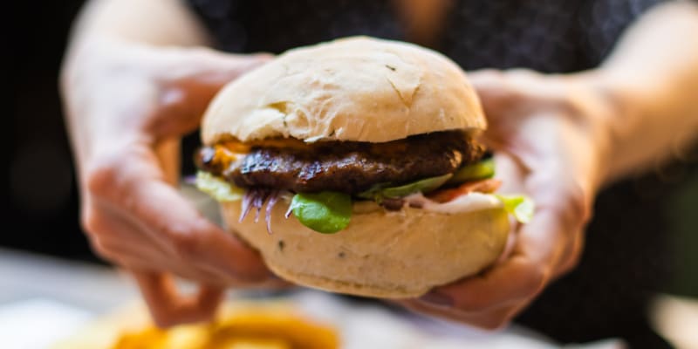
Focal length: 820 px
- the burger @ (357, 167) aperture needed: 12.0 centimetres
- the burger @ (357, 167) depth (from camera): 27.9 centimetres
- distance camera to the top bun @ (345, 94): 27.8 centimetres
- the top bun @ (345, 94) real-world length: 9.2 centimetres
